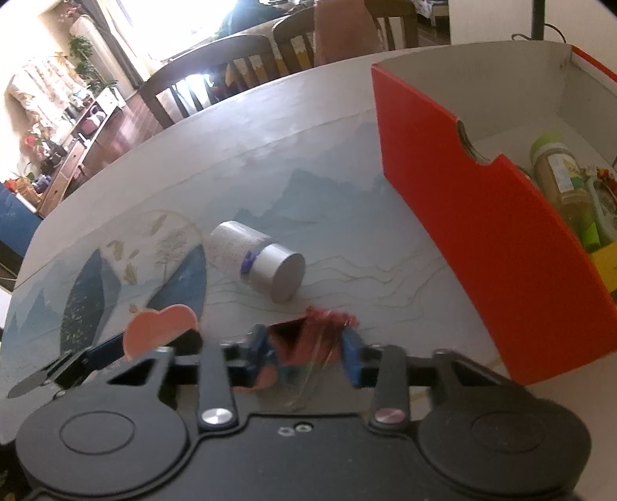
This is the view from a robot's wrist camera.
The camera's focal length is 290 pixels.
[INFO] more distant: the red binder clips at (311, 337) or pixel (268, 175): Pixel (268, 175)
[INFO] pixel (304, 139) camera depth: 31.0 cm
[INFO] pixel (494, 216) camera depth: 11.6 cm
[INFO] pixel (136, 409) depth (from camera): 5.1 cm
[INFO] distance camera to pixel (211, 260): 21.2 cm
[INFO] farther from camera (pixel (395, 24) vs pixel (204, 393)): Pixel (395, 24)
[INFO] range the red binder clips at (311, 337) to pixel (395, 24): 100.7 cm
